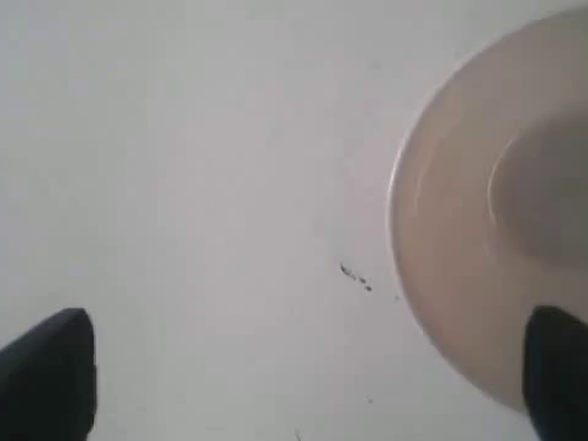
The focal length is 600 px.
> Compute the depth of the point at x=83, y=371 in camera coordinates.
Approx. 115 mm.
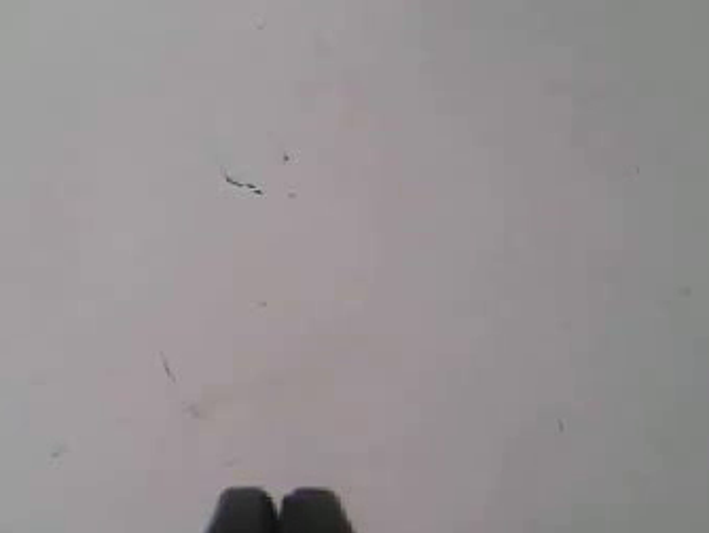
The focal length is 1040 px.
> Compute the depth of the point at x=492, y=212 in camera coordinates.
Approx. 295 mm.
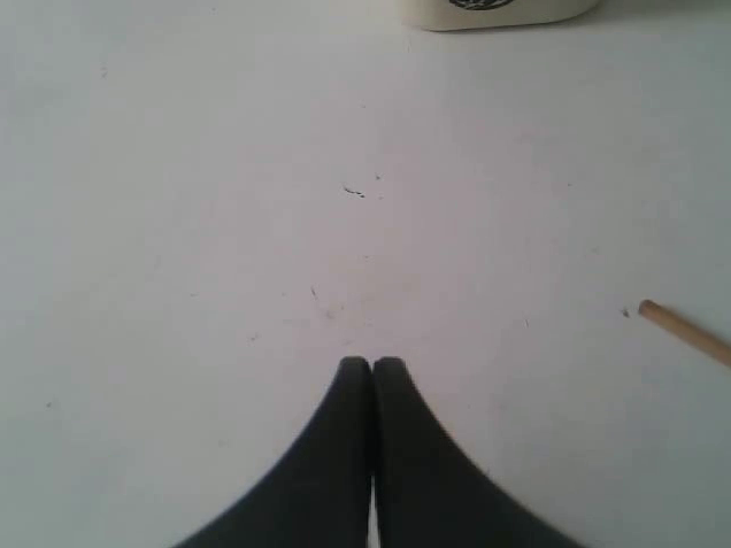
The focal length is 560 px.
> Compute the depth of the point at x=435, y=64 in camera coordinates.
Approx. 375 mm.
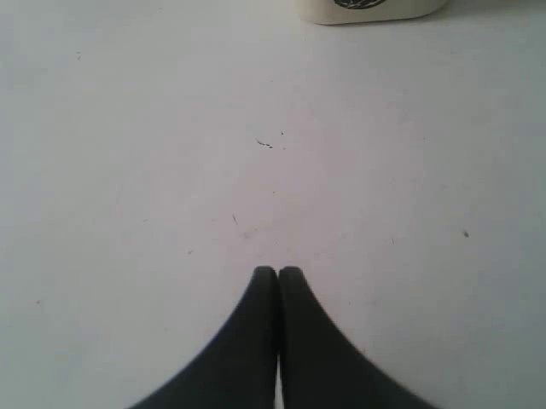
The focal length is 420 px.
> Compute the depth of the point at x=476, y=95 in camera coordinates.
Approx. 314 mm.
